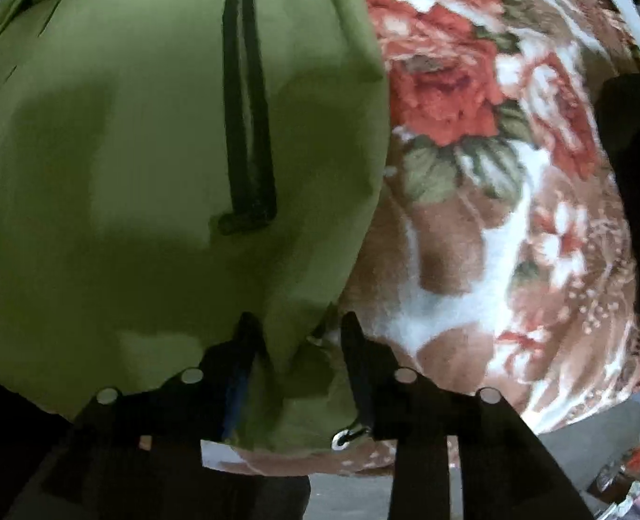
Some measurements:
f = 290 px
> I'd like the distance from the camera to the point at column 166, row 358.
About 12.6 cm
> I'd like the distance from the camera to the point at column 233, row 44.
About 11.9 cm
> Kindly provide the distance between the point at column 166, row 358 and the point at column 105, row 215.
About 8.1 cm
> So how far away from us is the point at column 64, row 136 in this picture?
About 10.8 cm
